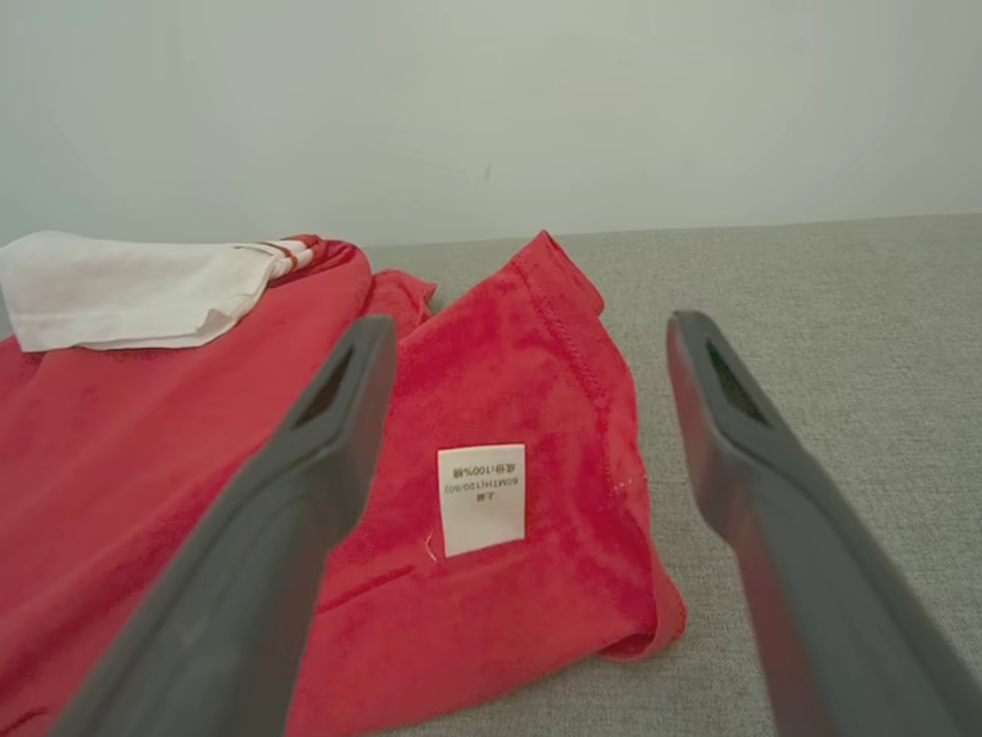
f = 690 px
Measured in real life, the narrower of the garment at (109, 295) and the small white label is the small white label.
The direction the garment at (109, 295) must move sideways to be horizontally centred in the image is right.
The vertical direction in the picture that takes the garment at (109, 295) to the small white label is down.
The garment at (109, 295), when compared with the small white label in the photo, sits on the left.
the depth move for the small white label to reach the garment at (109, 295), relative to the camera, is farther
